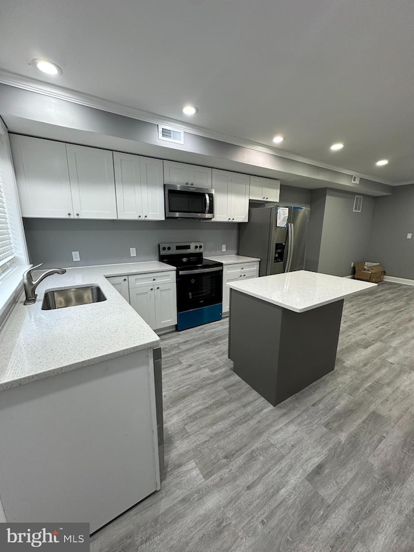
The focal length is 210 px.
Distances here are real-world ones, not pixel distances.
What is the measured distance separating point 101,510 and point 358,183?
610 cm

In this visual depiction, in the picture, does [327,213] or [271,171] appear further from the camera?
[327,213]

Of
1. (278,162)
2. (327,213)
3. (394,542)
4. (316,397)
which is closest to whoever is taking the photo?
(394,542)

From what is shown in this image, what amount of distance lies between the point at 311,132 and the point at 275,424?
3106 millimetres

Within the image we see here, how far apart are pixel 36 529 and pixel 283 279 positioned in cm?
222

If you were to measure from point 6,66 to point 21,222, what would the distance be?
46.8 inches

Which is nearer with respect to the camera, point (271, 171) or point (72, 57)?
point (72, 57)

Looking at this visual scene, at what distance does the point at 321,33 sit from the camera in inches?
50.8

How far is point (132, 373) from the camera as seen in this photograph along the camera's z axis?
3.26 feet

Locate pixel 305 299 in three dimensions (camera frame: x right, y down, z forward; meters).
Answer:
(0.73, 0.17, 1.59)

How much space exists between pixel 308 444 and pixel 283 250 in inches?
107

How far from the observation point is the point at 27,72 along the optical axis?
160cm

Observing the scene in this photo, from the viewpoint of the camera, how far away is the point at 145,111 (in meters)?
2.14

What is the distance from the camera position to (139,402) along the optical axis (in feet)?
3.41

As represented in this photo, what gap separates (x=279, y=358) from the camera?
65.9 inches

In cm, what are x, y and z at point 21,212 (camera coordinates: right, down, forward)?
(-183, -63, 212)

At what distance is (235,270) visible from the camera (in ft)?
11.3

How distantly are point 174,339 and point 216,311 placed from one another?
0.80 meters

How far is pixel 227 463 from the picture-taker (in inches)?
53.7

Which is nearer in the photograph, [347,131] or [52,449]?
[52,449]

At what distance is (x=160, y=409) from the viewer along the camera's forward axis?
1153 millimetres

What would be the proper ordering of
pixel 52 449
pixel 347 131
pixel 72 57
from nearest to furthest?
pixel 52 449 < pixel 72 57 < pixel 347 131

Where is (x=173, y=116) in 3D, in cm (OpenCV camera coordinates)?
(-35, -167, 226)
